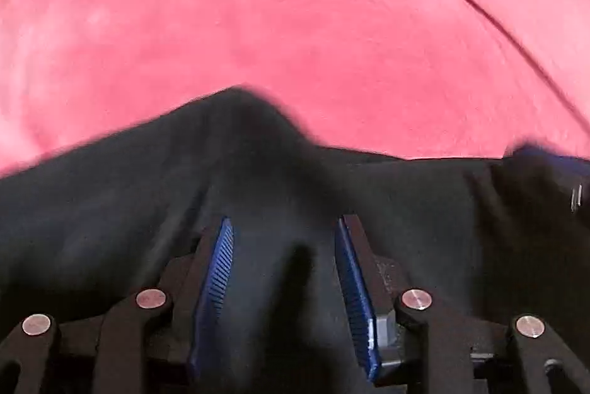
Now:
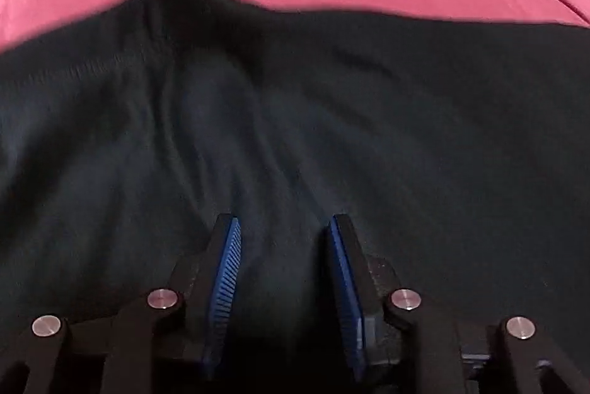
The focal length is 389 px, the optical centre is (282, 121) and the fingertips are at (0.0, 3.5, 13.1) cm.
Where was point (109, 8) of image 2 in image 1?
[163, 115]
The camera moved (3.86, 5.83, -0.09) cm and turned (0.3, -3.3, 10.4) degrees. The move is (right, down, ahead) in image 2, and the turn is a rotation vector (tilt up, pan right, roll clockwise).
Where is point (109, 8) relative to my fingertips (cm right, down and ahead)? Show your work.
Same point in image 1: (163, 115)
Lens distortion: too large to triangulate
Estimated depth ~ 15.7 cm
Right of the camera ~ -7.7 cm
Down from the camera ~ -5.1 cm
Offset = (right, down, depth) - fingertips = (-7.7, -5.1, 15.7) - (0.0, 3.5, 13.1) = (-7.7, -8.6, 2.6) cm
Between the fingers? no
